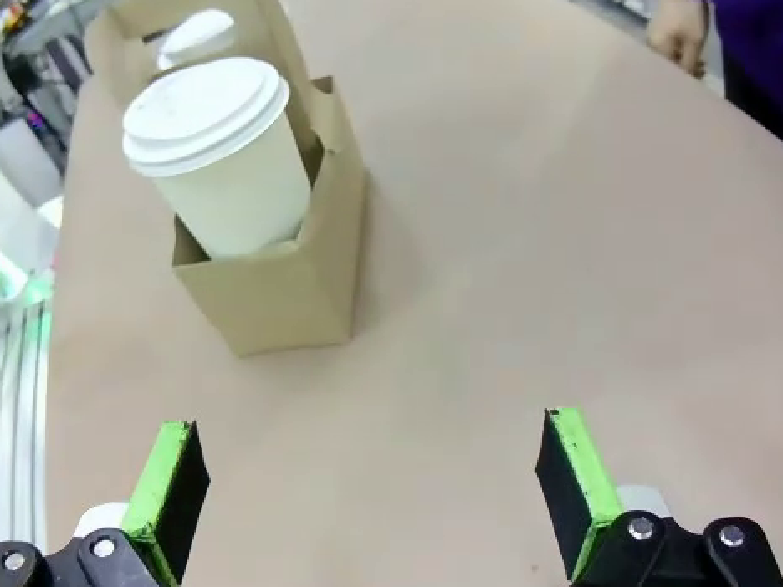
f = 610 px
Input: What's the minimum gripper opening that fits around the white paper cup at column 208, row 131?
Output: My estimate is 8.2 centimetres.
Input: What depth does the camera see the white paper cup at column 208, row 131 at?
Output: Somewhere near 28.3 centimetres.
